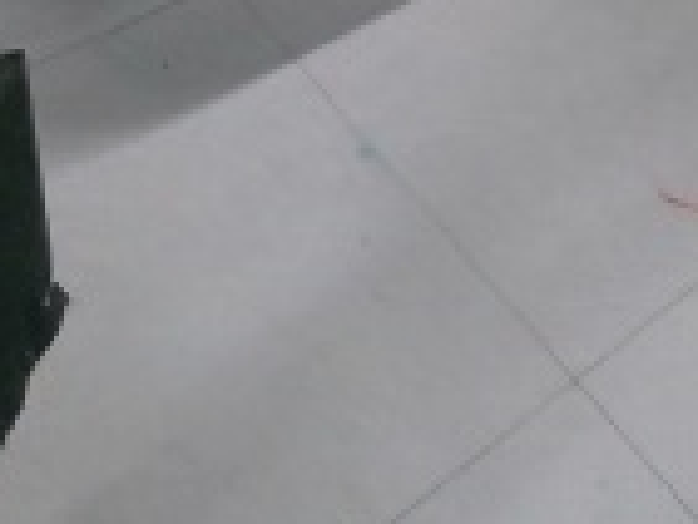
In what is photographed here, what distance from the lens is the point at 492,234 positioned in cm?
17.5

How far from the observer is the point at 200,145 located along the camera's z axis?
0.566 ft

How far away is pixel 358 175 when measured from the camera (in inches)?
6.92

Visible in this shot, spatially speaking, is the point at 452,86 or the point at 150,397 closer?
the point at 150,397

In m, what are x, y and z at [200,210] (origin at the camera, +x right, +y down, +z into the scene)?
(-0.023, -0.008, 0.167)

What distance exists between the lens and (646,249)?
179mm

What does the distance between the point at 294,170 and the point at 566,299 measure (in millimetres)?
48

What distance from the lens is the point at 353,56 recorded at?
18.8 centimetres

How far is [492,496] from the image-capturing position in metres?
0.152

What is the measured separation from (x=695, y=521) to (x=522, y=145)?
0.067 meters

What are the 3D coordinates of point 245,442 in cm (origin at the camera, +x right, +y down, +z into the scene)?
(-1.4, 2.5, 15.0)

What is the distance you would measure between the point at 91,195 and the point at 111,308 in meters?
0.020

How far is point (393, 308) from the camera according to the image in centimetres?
16.4

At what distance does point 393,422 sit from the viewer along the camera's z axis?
0.155 metres

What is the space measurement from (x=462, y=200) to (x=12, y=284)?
94 mm

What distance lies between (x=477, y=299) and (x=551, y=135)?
37 millimetres

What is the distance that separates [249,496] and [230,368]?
1.9 centimetres

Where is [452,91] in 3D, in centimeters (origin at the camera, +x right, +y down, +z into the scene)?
(1.8, -3.0, 18.8)

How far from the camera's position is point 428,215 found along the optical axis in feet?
0.571
